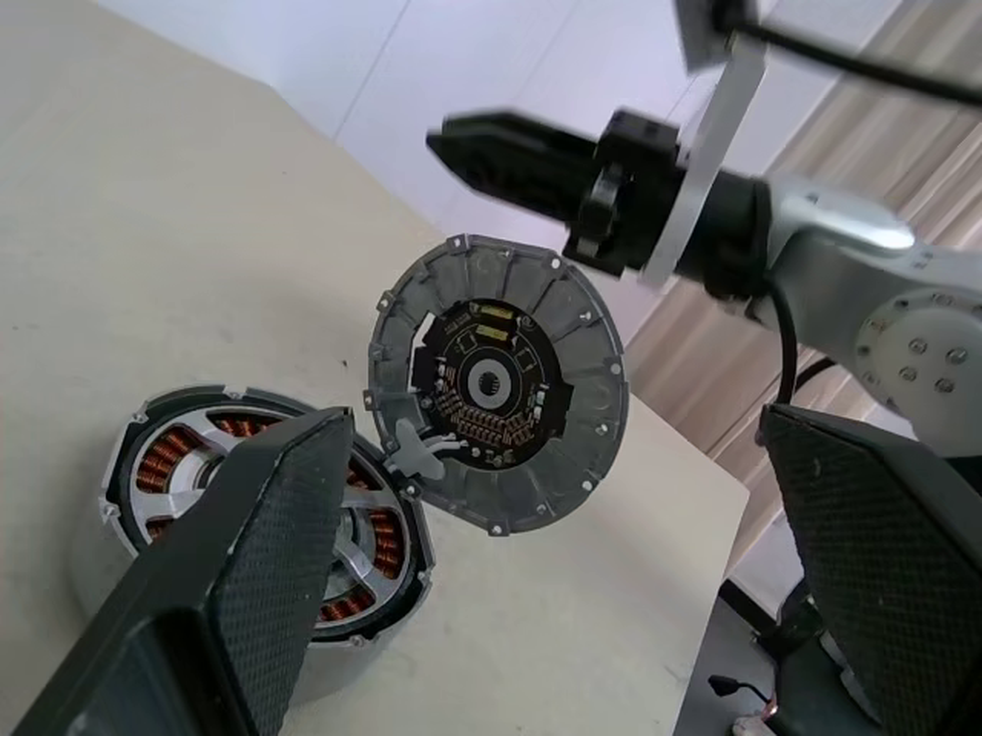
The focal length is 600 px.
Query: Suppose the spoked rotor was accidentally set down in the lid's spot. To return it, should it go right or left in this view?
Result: Left.
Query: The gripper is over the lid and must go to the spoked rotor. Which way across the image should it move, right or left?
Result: Left.
